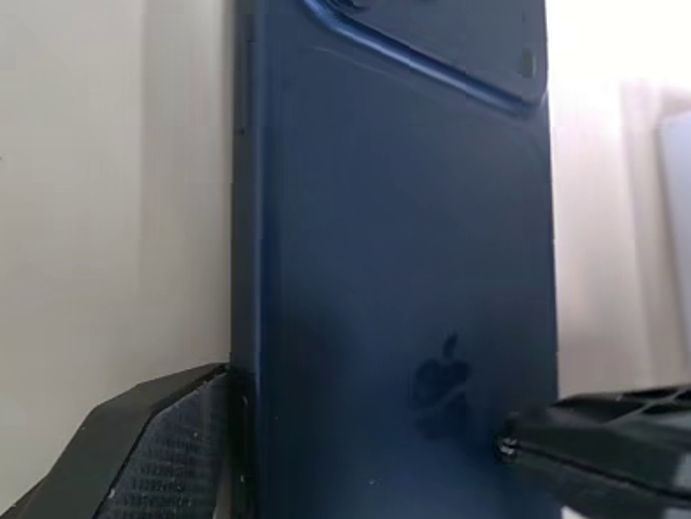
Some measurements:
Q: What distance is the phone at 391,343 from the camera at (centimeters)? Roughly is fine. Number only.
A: 11
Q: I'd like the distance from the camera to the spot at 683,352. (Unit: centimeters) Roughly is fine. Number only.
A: 19
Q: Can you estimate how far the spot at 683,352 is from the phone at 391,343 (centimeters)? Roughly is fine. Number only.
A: 13
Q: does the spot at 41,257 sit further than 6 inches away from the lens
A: No.
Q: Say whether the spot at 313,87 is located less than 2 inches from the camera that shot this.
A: No.
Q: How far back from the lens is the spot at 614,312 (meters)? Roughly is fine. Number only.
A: 0.18
